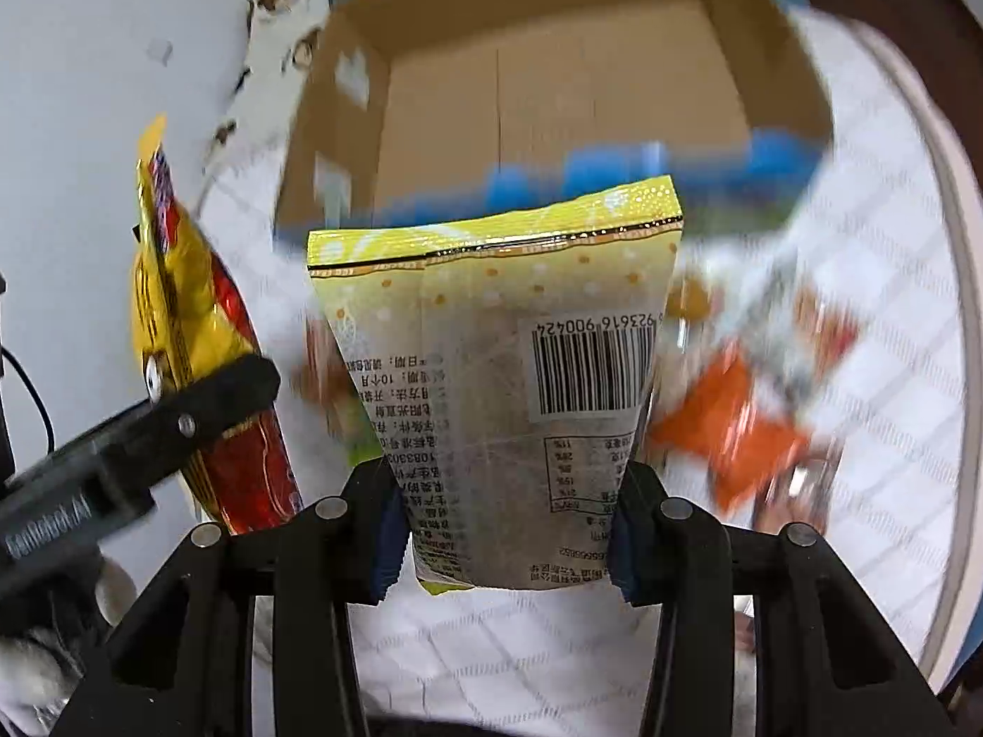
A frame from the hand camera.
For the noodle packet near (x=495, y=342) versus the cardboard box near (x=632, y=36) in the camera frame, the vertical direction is down.
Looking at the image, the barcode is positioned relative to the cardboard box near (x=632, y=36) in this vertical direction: down.
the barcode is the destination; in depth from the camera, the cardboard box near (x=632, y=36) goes closer
